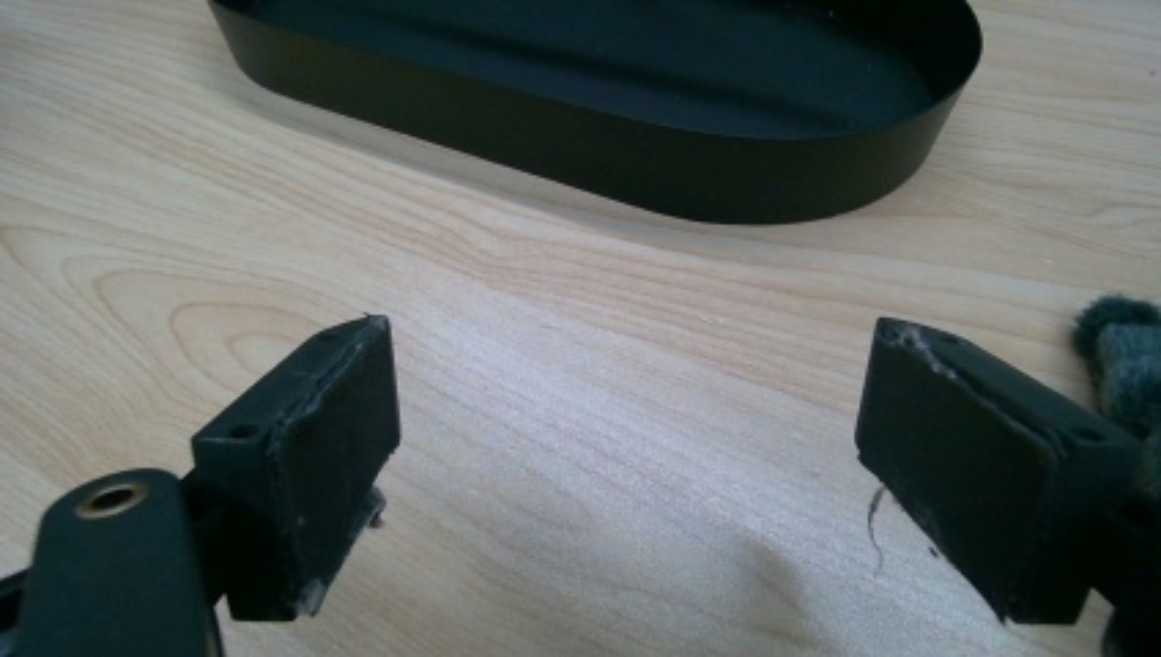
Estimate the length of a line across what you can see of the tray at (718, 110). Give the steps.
Actual size ≈ 19.9 cm
Edges: (335, 112), (948, 112)
Size in pixels = 948 − 335 = 613 px
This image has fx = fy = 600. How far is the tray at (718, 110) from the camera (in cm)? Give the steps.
Distance from the camera = focal length × actual size ÷ size in pixels = 600 × 19.9 ÷ 613 = 19.5 cm
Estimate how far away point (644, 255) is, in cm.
16.9
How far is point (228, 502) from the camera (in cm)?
6.3
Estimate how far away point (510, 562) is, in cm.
11.7
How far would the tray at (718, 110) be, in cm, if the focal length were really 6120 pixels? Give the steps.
Distance from the camera = focal length × actual size ÷ size in pixels = 6120 × 19.9 ÷ 613 = 198.7 cm
